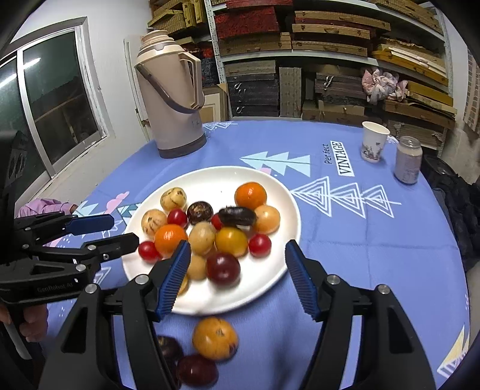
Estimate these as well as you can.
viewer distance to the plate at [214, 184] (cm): 33.9
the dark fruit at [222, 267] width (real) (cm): 3.7
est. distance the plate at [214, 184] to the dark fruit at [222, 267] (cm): 18.8
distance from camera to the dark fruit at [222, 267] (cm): 17.9
